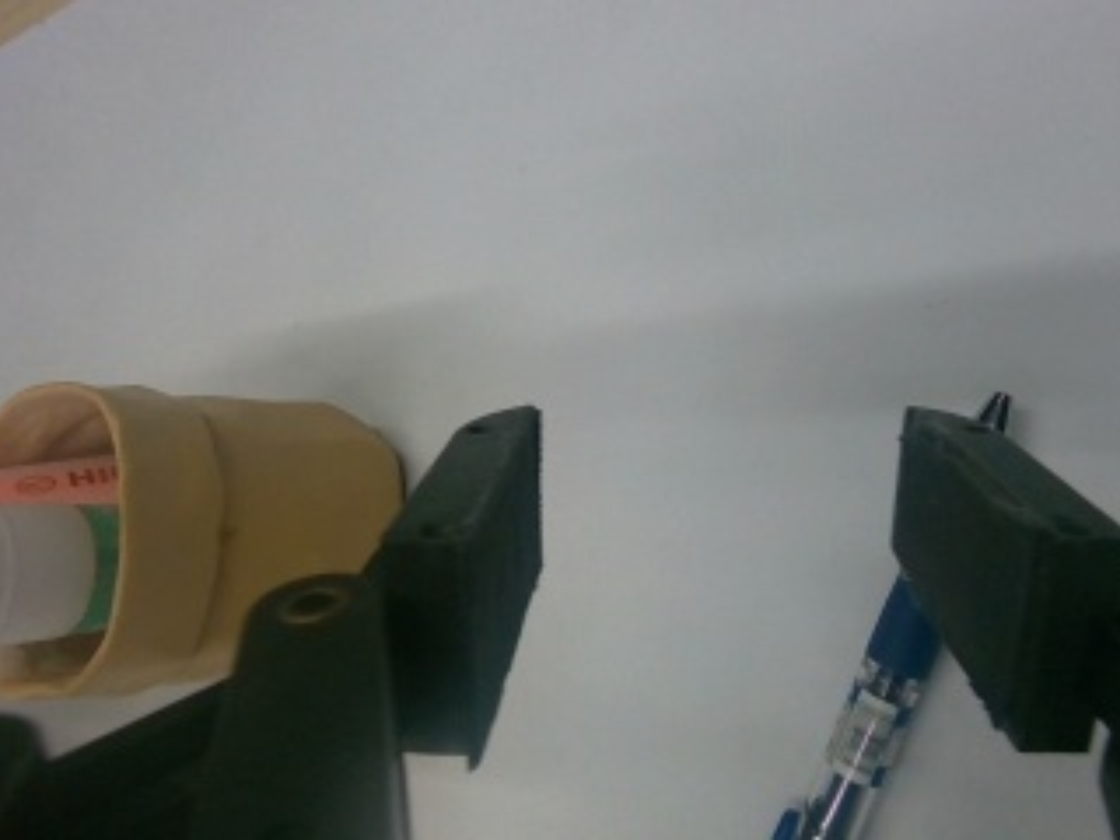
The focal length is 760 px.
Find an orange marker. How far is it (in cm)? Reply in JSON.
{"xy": [68, 481], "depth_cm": 15.3}
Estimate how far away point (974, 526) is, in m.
0.08
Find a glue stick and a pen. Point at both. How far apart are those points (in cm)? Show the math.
Glue stick: pixel (12, 561), depth ≈ 13.1 cm
Pen: pixel (848, 789), depth ≈ 14.0 cm
Difference in the image plane ≈ 15.4 cm
Depth difference = 14.0 - 13.1 = 0.9 cm
Straight-line distance = √(difference in the image plane² + depth difference²) = √(15.4² + 0.9²) = 15.4 cm
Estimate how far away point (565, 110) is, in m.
0.20
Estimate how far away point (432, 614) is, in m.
0.07
